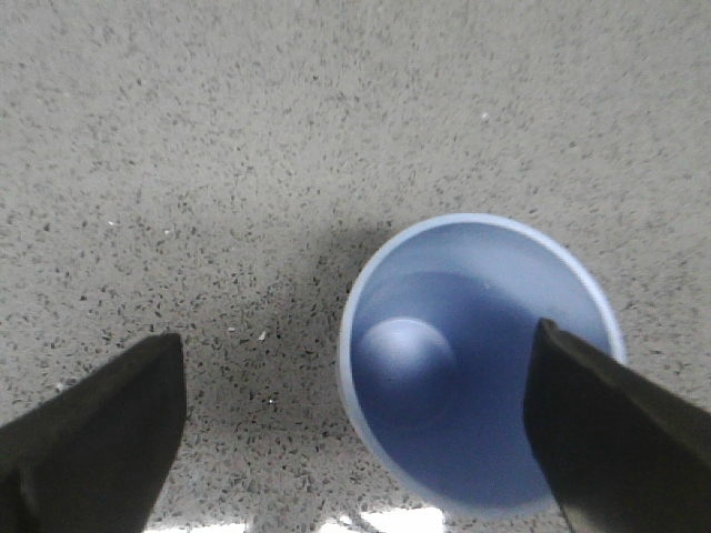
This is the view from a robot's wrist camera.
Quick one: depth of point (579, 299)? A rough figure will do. approx. 16 centimeters
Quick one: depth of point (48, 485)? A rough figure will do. approx. 6 centimeters
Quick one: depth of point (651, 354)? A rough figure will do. approx. 26 centimeters
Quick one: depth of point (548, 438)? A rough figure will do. approx. 10 centimeters
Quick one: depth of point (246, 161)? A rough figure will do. approx. 26 centimeters
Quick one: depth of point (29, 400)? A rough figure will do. approx. 22 centimeters
